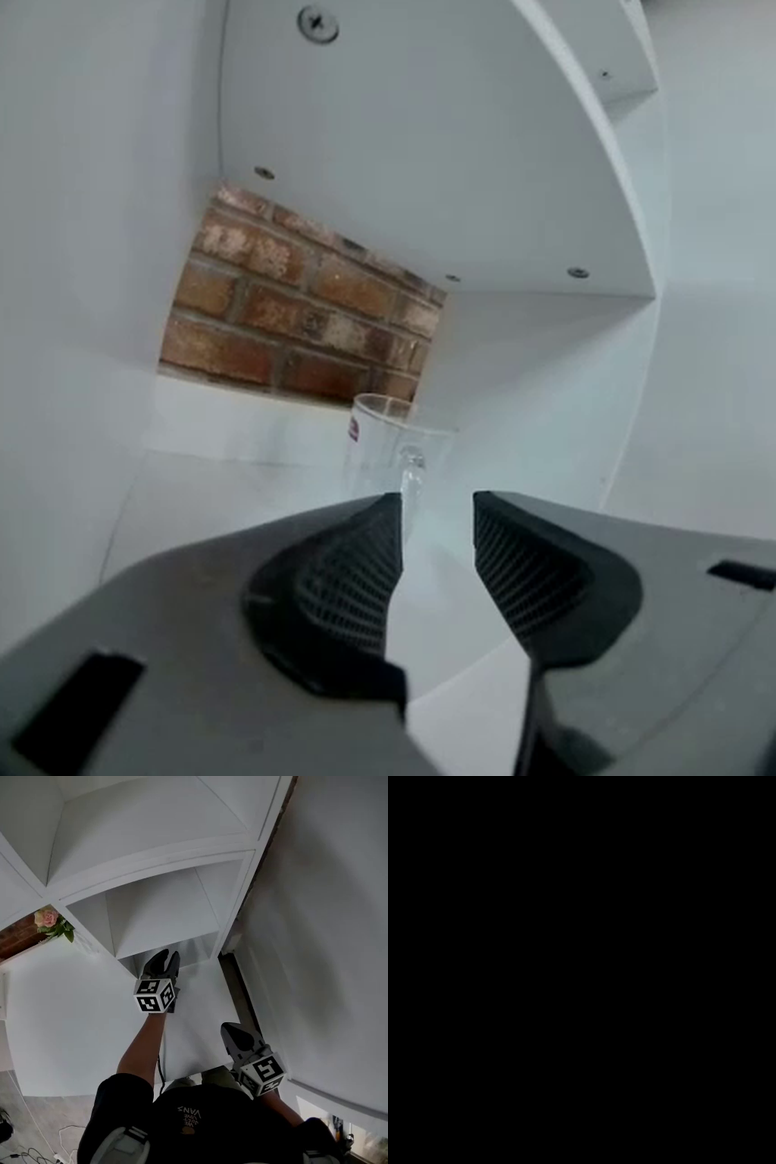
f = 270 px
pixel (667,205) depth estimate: 11.4 cm.
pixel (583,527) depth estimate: 5.7 cm.
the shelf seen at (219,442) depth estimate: 24.2 cm.
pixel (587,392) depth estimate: 16.3 cm.
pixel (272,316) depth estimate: 30.8 cm.
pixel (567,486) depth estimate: 16.5 cm.
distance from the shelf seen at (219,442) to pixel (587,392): 31.3 cm.
